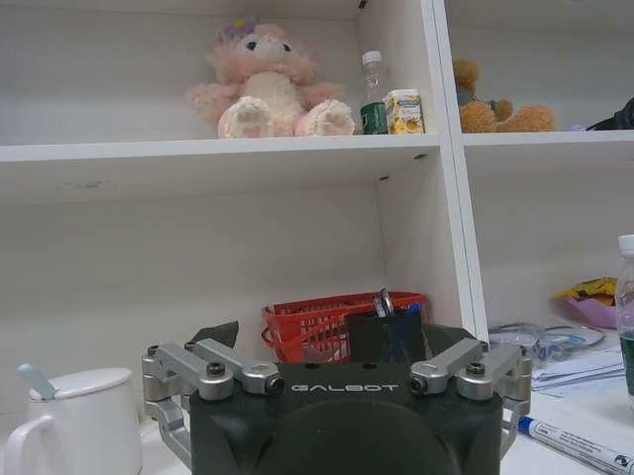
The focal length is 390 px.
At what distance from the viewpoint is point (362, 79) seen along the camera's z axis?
77.7cm

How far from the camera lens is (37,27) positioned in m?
0.66

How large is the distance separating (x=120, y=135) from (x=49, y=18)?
23.0cm

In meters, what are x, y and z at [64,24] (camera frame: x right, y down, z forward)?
(-0.426, -0.375, 0.665)

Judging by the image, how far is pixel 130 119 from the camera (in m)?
0.68

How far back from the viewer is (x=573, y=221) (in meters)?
0.87

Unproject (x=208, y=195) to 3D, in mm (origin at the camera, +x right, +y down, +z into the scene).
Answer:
(-185, -81, 697)

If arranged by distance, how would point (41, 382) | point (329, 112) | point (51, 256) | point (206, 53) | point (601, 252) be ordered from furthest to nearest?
point (601, 252) > point (206, 53) > point (51, 256) > point (329, 112) > point (41, 382)

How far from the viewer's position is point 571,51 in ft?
2.97

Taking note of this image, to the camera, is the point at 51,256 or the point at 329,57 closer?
the point at 51,256

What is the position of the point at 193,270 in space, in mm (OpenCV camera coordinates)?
(-207, 52, 681)

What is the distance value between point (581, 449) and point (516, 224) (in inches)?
24.02

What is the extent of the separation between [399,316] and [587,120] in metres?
0.78

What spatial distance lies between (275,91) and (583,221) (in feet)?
2.47

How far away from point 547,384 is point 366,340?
0.22 meters

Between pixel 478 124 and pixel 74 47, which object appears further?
pixel 74 47

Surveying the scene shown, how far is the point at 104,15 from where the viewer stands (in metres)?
0.68

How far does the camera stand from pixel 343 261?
0.74 m

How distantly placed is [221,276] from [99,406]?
366 millimetres

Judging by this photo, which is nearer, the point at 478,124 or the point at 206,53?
the point at 478,124

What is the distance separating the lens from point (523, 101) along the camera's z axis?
0.86 m

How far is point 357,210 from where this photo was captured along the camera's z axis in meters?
0.76

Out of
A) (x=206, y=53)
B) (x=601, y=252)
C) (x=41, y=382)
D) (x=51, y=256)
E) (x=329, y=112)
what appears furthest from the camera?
(x=601, y=252)
